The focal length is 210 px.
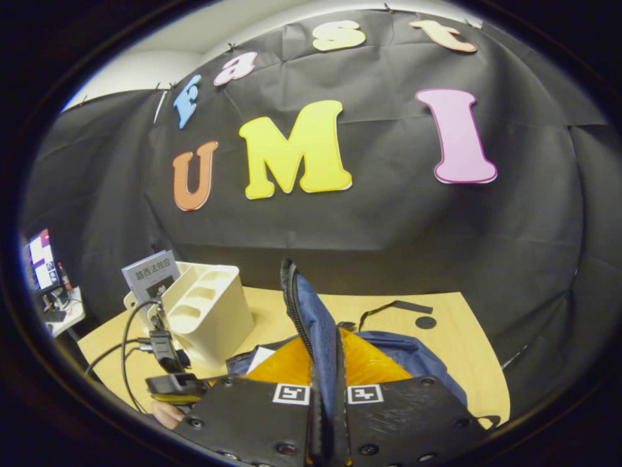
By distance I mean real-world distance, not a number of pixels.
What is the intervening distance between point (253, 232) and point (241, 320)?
331 millimetres

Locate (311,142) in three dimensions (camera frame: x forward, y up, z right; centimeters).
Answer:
(54.9, 29.1, -0.2)

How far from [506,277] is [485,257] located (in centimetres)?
10.6

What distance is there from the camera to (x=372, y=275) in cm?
56.9

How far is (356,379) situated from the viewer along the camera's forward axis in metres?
0.07

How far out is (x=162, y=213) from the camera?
882 millimetres

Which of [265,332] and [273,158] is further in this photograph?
[273,158]

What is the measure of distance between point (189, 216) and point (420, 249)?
858mm

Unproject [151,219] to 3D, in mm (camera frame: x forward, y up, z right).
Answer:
(944, 117, -898)

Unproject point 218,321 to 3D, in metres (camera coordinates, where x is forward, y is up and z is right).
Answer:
(0.359, -0.191, -0.188)

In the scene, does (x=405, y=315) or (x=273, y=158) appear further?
(x=273, y=158)

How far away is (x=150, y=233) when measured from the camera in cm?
97.1

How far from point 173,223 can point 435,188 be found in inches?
40.58

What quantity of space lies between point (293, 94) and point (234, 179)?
380 mm

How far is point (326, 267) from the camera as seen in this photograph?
0.61 metres

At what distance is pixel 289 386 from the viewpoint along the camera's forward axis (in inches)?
2.44

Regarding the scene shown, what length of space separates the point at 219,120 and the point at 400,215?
30.09 inches

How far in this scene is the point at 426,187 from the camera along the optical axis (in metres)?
0.44

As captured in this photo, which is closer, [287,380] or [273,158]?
[287,380]

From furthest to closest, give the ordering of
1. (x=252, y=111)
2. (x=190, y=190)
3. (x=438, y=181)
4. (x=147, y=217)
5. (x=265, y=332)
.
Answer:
(x=147, y=217), (x=190, y=190), (x=252, y=111), (x=265, y=332), (x=438, y=181)

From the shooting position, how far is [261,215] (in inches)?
25.78

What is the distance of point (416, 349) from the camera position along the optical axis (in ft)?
1.00

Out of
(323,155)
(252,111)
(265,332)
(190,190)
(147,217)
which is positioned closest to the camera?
(265,332)
